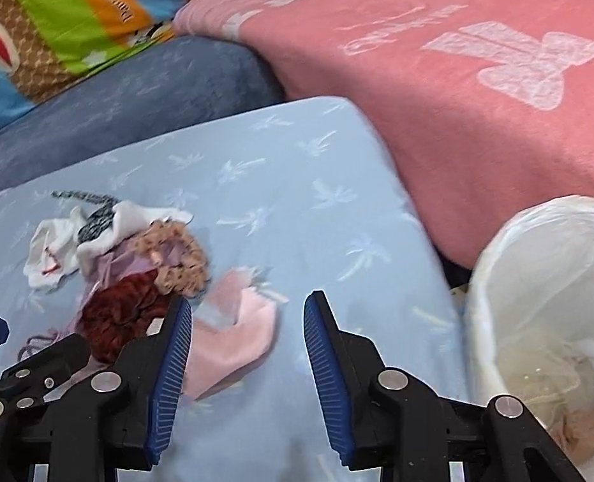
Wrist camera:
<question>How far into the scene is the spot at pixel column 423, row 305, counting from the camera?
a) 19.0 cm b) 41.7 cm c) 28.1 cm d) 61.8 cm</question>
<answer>c)</answer>
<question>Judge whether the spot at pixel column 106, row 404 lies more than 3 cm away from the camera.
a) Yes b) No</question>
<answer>a)</answer>
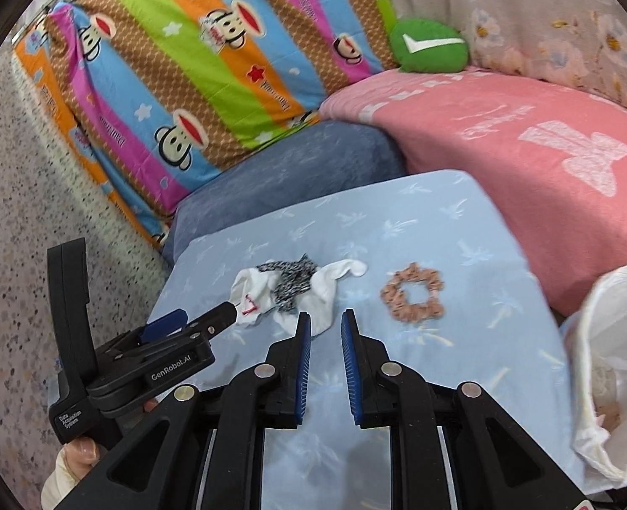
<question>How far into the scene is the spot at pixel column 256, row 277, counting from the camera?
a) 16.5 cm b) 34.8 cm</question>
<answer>b)</answer>
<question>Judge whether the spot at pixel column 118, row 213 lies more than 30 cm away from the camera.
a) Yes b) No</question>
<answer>a)</answer>
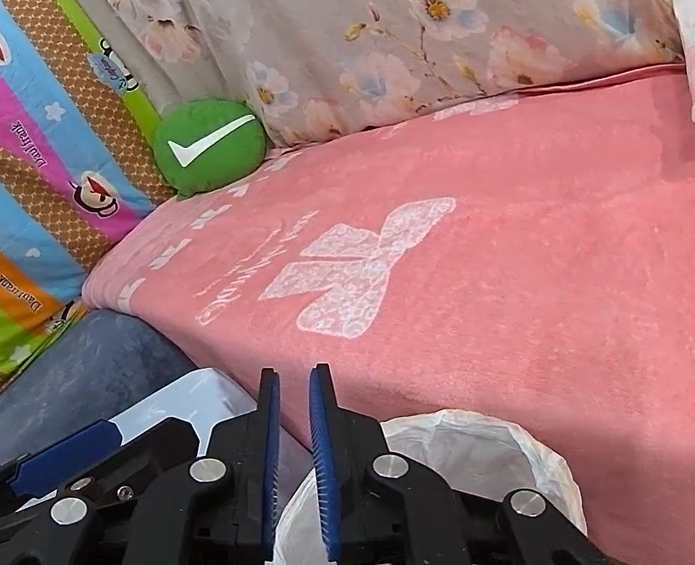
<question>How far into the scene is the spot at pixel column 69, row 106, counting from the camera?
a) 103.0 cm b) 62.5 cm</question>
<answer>a)</answer>
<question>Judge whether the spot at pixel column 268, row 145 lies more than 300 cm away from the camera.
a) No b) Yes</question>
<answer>a)</answer>
